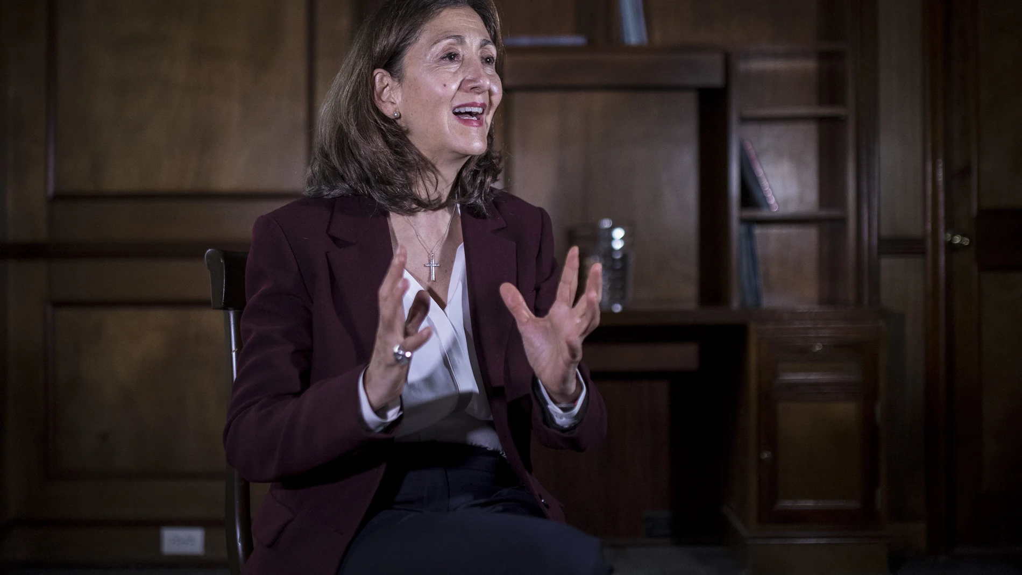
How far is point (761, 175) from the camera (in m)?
2.752
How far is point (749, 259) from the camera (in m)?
2.756
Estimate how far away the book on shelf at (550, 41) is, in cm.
280.7
